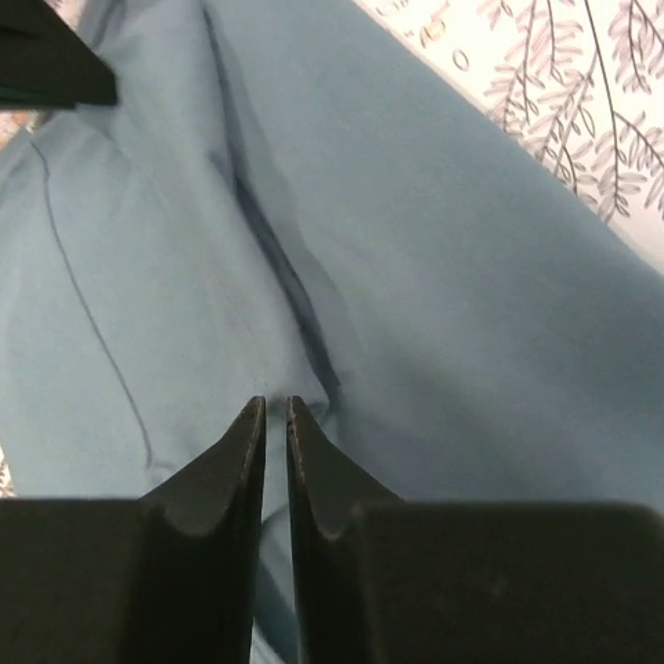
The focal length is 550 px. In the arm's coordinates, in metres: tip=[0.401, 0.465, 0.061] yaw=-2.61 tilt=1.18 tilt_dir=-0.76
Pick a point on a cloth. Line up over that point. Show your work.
Cloth: pixel (253, 228)
Spot straight below the gripper: (341, 417)
Offset right in the picture ≈ -0.035 m
Offset up in the picture ≈ 0.075 m
Picture right, in the arm's axes = (cos(yaw), sin(yaw)) = (cos(-2.61), sin(-2.61)) = (-0.862, -0.507)
Picture up, in the arm's axes = (-sin(yaw), cos(yaw)) = (0.507, -0.862)
Move = offset right * picture right + offset up * picture up = -0.035 * (-0.862, -0.507) + 0.075 * (0.507, -0.862) = (0.068, -0.047) m
Target = tip + move = (0.401, 0.465) + (0.068, -0.047) = (0.469, 0.418) m
Length of the move = sqrt(0.068^2 + (-0.047)^2) = 0.083 m
Lined up before the move (within 0.02 m)? 0.083 >= 0.02, so no
